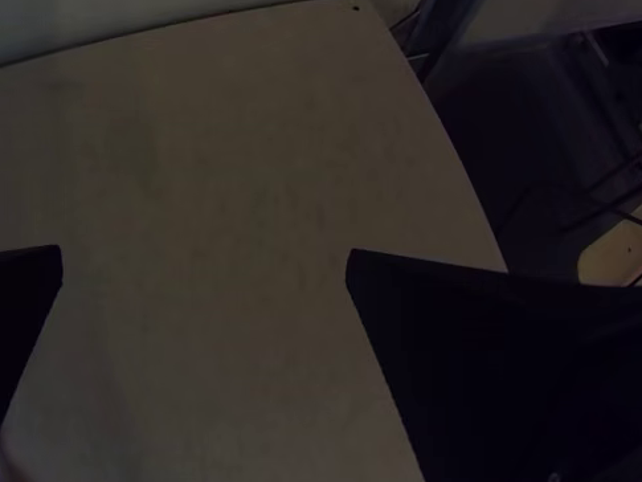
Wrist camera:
Operator: i need the depth for the spot at column 459, row 221
Roughly is fine.
Robot: 15 inches
Operator: Estimate how far from the lens the spot at column 342, row 306 is. Roughly is fine.
Robot: 13 inches
Operator: Now find how far the spot at column 162, row 334 is from the spot at column 516, row 92. Roughly is fine.
Robot: 68 inches
Operator: i need the depth for the spot at column 340, row 343
Roughly is fine.
Robot: 13 inches
Operator: From the camera's point of view, is the spot at column 516, row 92 or the spot at column 344, row 103 farther away?
Robot: the spot at column 516, row 92
Operator: How long would a straight line from the spot at column 342, row 306 to the spot at column 275, row 168 be? Roughly is fine.
Robot: 5 inches
Operator: The spot at column 275, row 168 vs the spot at column 162, row 334: how much deeper into the scene is the first? Roughly is fine.
Robot: 2 inches
